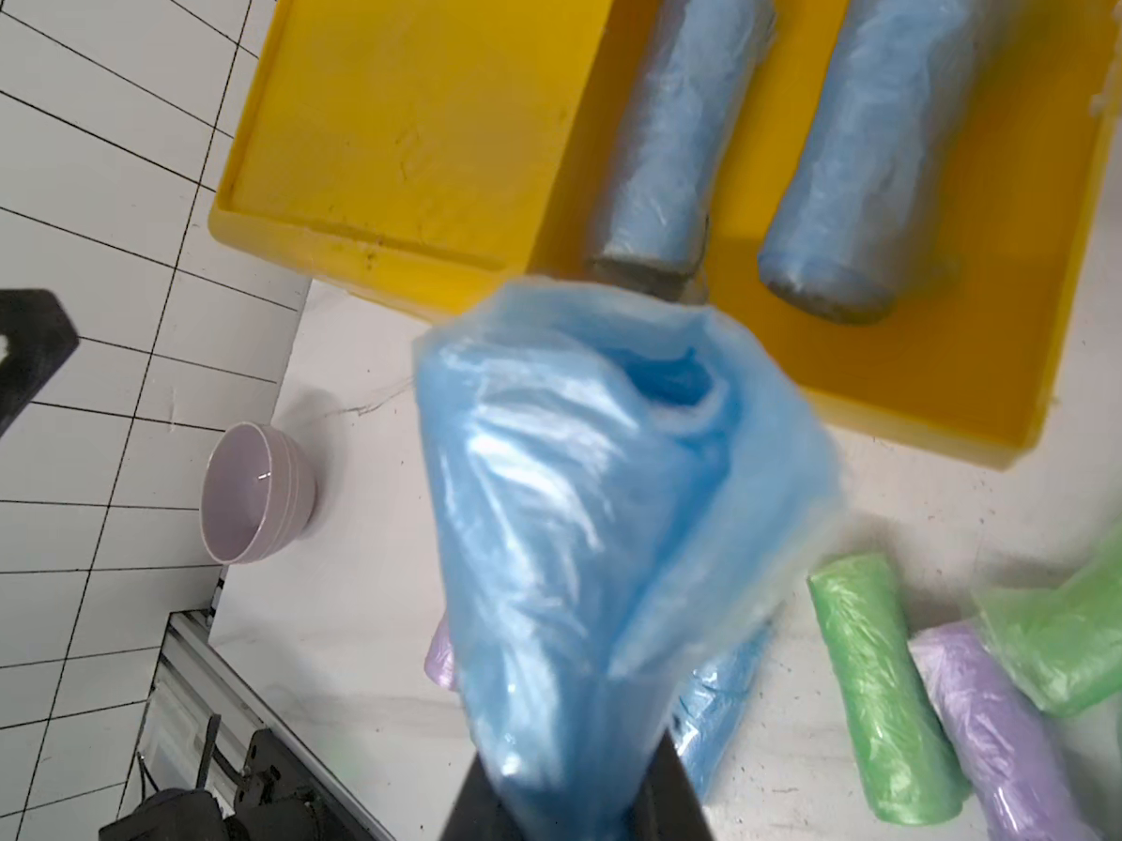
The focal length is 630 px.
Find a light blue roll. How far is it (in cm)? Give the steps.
Position in the image: (931, 9)
Edges: (826, 78), (960, 127)
Apparent span = √((960 − 826)² + (127 − 78)²) = 143 px
True span ≈ 3.8 cm
Distance from the camera = focal length × true span / apparent span = 630 × 3.8 / 143 = 16.7 cm
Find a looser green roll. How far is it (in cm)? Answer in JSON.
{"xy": [913, 780], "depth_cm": 26.4}
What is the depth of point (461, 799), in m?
0.077
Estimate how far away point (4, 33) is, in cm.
49.6
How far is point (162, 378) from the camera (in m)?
0.636
